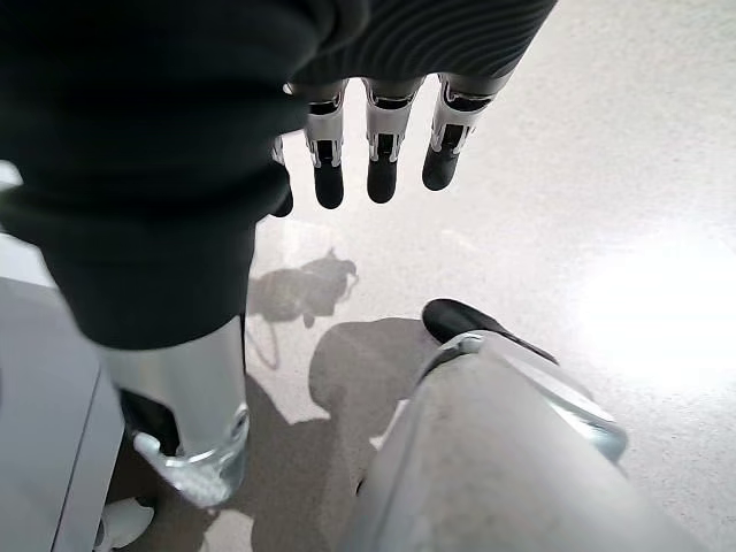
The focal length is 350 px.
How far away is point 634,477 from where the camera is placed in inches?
18.26

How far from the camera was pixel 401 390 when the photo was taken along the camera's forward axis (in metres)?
0.601

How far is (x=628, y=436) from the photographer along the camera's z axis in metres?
0.470

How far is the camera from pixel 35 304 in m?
0.433

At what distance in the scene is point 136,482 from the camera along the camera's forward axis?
29.42 inches
